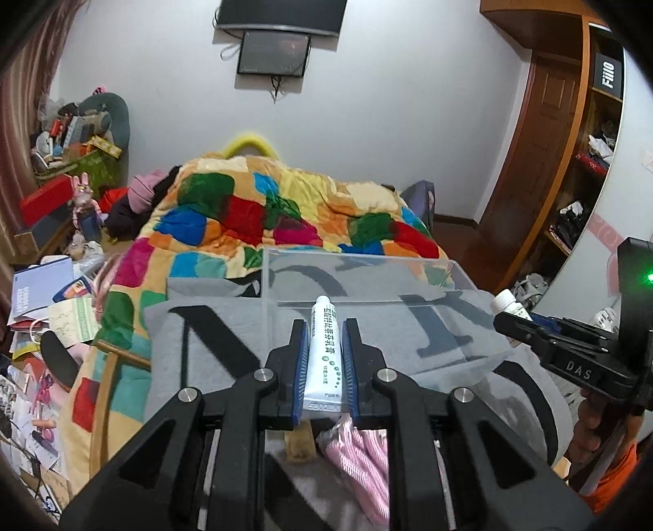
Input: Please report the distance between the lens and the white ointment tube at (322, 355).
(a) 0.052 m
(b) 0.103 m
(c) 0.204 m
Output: (b) 0.103 m
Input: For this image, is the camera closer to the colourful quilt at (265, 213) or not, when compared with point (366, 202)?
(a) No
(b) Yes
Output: (b) Yes
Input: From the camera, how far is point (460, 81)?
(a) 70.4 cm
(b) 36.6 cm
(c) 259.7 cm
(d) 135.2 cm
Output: (d) 135.2 cm
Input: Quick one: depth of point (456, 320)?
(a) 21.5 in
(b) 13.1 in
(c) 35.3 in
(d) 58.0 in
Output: (b) 13.1 in
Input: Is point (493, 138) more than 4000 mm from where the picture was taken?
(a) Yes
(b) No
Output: (b) No
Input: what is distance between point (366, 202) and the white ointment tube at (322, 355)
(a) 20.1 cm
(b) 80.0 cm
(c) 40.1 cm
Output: (b) 80.0 cm
